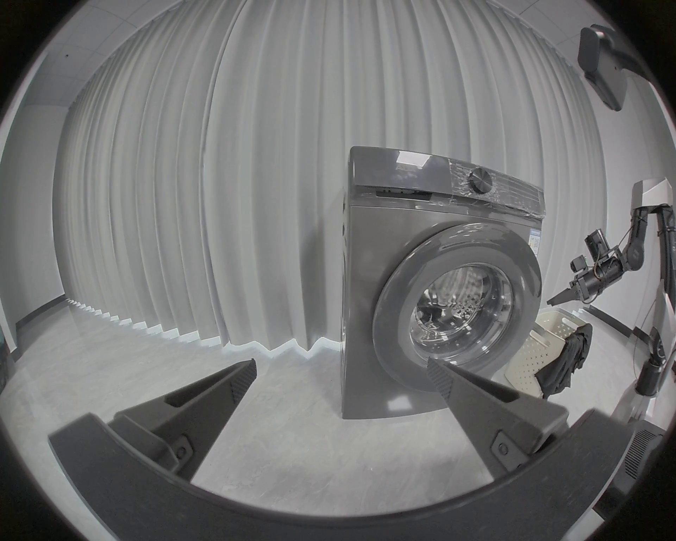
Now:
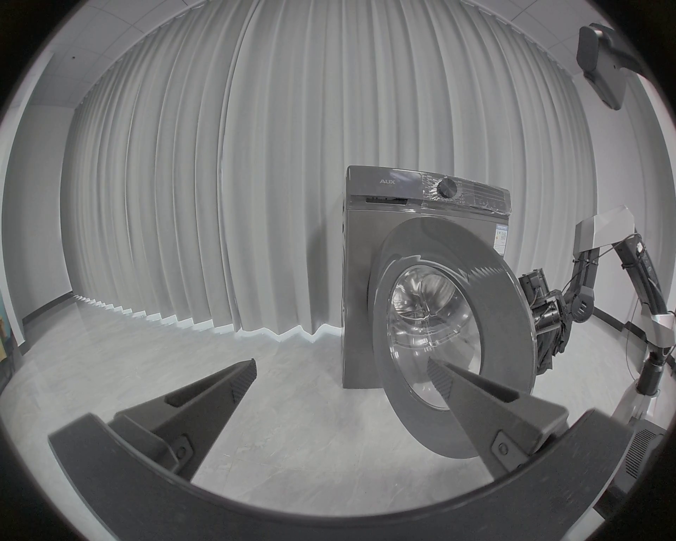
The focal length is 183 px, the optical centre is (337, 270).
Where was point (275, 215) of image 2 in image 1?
[264, 215]
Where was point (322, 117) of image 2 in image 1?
[319, 102]
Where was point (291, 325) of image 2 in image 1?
[284, 339]
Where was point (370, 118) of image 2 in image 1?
[375, 103]
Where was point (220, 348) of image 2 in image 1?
[206, 365]
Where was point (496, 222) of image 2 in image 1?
[530, 227]
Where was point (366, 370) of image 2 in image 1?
[370, 401]
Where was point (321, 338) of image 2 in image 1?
[318, 354]
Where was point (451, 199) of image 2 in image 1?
[485, 195]
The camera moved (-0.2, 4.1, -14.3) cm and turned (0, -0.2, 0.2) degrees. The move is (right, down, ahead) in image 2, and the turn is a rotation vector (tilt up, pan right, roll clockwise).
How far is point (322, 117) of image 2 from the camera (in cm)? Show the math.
Match in image 1: (319, 102)
Lens distortion: too large to triangulate
Estimated depth ≈ 82.3 cm
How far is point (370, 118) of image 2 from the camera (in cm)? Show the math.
Match in image 1: (375, 103)
Lens distortion: too large to triangulate
Estimated depth ≈ 80.8 cm
